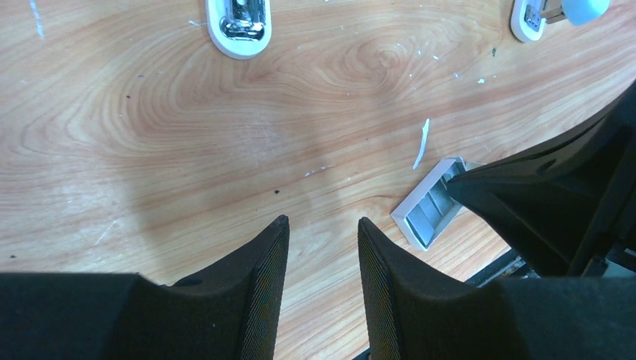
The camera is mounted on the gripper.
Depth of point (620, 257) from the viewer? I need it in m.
About 0.110 m.
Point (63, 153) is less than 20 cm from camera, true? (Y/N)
Y
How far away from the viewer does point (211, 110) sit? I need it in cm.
Estimated at 14.7 cm.
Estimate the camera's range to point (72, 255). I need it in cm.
Estimated at 12.7 cm.
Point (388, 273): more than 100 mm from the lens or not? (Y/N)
N
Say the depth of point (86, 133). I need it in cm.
It's about 12.6 cm away.
